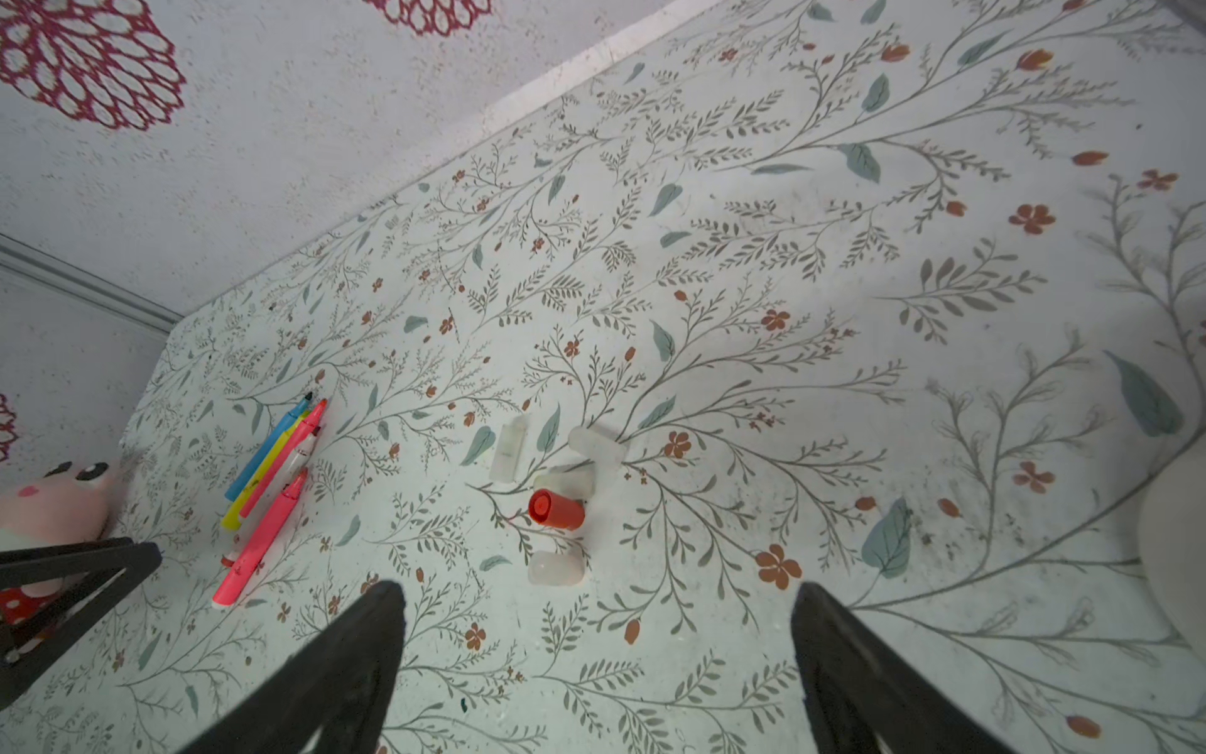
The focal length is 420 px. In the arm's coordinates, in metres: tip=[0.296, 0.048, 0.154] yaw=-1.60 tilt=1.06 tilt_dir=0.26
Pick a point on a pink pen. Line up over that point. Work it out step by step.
Pink pen: pixel (245, 567)
Going straight down, the gripper lands at: (727, 616)
Gap right in the picture ≈ -0.399 m
Gap up in the picture ≈ 0.040 m
Picture right, in the arm's axes = (cos(yaw), sin(yaw)) = (cos(-1.60), sin(-1.60)) = (-0.029, -1.000)
Picture up, in the arm's axes = (-sin(yaw), cos(yaw)) = (1.000, -0.029)
Move = gap right × picture right + gap up × picture up = -0.399 × (-0.029, -1.000) + 0.040 × (1.000, -0.029) = (0.052, 0.398) m
New position = tip + move = (0.296, 0.048) + (0.052, 0.398) = (0.348, 0.446) m
Distance to move = √(0.052² + 0.398²) = 0.401 m
Lined up already (within 0.02 m)? 0.401 ≥ 0.02, so no
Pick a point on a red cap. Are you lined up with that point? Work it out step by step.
Red cap: pixel (554, 511)
Going straight down, the gripper lands at: (727, 616)
Gap right in the picture ≈ -0.077 m
Gap up in the picture ≈ 0.048 m
Picture right, in the arm's axes = (cos(yaw), sin(yaw)) = (cos(-1.60), sin(-1.60)) = (-0.029, -1.000)
Picture up, in the arm's axes = (-sin(yaw), cos(yaw)) = (1.000, -0.029)
Move = gap right × picture right + gap up × picture up = -0.077 × (-0.029, -1.000) + 0.048 × (1.000, -0.029) = (0.050, 0.076) m
New position = tip + move = (0.296, 0.048) + (0.050, 0.076) = (0.346, 0.124) m
Distance to move = √(0.050² + 0.076²) = 0.091 m
Lined up (within 0.02 m)? 0.091 ≥ 0.02, so no
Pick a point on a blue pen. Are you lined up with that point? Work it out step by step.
Blue pen: pixel (291, 417)
Going straight down, the gripper lands at: (727, 616)
Gap right in the picture ≈ -0.395 m
Gap up in the picture ≈ 0.167 m
Picture right, in the arm's axes = (cos(yaw), sin(yaw)) = (cos(-1.60), sin(-1.60)) = (-0.029, -1.000)
Picture up, in the arm's axes = (-sin(yaw), cos(yaw)) = (1.000, -0.029)
Move = gap right × picture right + gap up × picture up = -0.395 × (-0.029, -1.000) + 0.167 × (1.000, -0.029) = (0.178, 0.390) m
New position = tip + move = (0.296, 0.048) + (0.178, 0.390) = (0.474, 0.438) m
Distance to move = √(0.178² + 0.390²) = 0.429 m
Lined up (within 0.02 m)? 0.429 ≥ 0.02, so no
